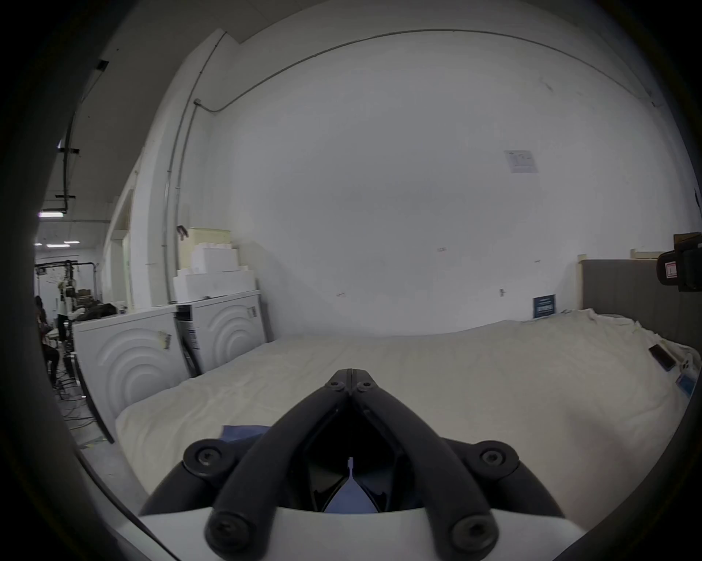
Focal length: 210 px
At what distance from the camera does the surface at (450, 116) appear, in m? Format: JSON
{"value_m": 0.973}
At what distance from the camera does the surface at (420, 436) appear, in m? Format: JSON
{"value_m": 0.054}
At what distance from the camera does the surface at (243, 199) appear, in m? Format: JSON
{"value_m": 1.540}
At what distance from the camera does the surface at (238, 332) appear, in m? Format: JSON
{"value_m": 1.148}
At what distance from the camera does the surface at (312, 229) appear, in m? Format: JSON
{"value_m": 1.343}
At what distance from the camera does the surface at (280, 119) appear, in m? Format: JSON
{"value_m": 1.375}
